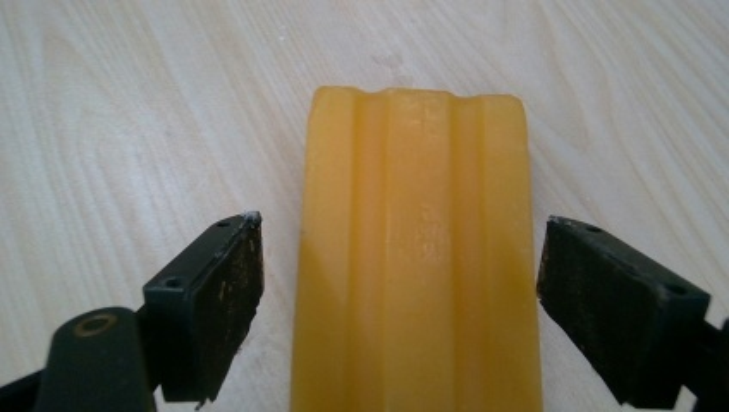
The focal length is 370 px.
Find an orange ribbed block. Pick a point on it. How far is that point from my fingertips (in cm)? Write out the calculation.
Where the fingertips would meet: at (393, 234), depth: about 11.2 cm
Orange ribbed block: at (416, 333), depth: about 10.8 cm
Forward = object depth - fingertip depth = 10.8 - 11.2 = -0.4 cm
Right of the fingertips: about 0.7 cm
Down from the fingertips: about 2.9 cm
Straight-line distance = sqrt(forward^2 + right^2 + down^2) = sqrt((-0.4)^2 + 0.7^2 + 2.9^2) = 3.0 cm
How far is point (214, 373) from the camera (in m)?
0.071
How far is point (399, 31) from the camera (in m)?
0.158
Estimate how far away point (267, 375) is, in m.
0.132
